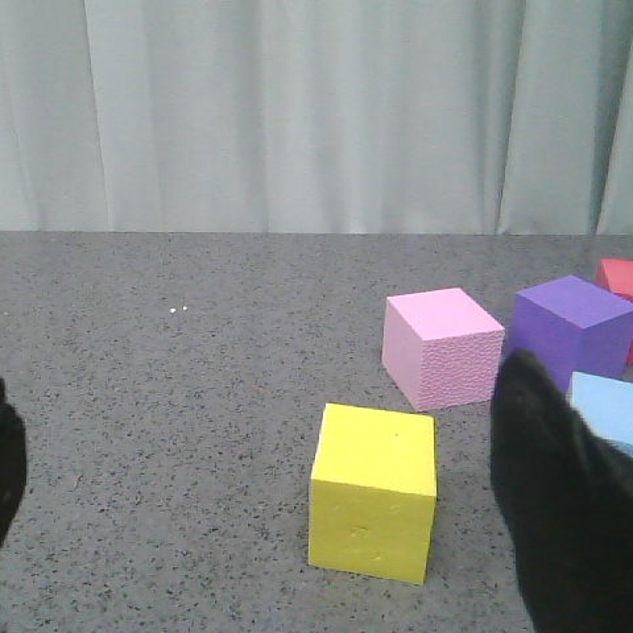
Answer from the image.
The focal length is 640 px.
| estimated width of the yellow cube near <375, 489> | 0.059 m. |
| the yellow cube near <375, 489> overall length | 0.084 m. |
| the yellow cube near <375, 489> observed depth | 0.312 m. |
